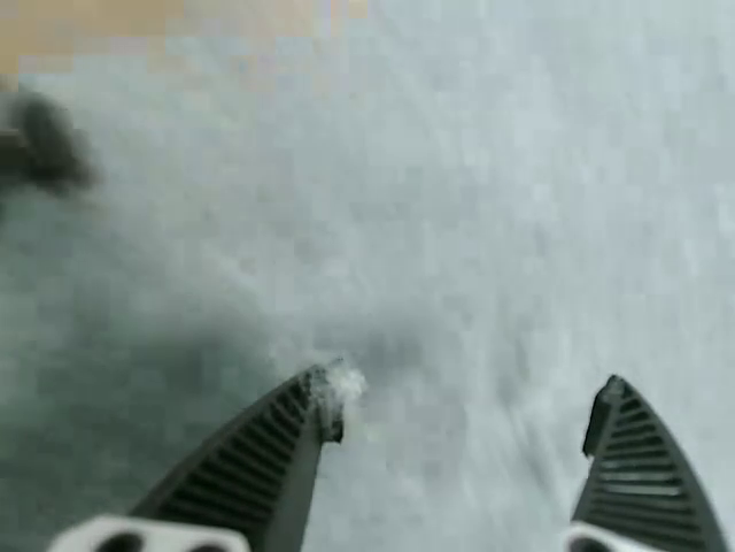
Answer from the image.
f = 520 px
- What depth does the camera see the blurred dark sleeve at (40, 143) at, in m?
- roughly 0.20 m
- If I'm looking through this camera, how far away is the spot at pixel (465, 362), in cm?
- roughly 19 cm
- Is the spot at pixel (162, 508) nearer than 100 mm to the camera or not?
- yes
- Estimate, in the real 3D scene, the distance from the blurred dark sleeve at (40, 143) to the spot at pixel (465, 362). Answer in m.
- roughly 0.18 m
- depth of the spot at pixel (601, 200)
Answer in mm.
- roughly 214 mm
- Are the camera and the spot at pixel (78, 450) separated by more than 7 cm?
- yes
